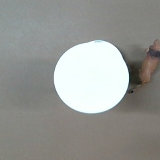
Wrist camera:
Wider than 6 centimetres? I mean the white round-topped stand near x=91, y=76.

Yep

Where along the depth axis is the white round-topped stand near x=91, y=76, counting from the camera in cm? Round it.

39 centimetres

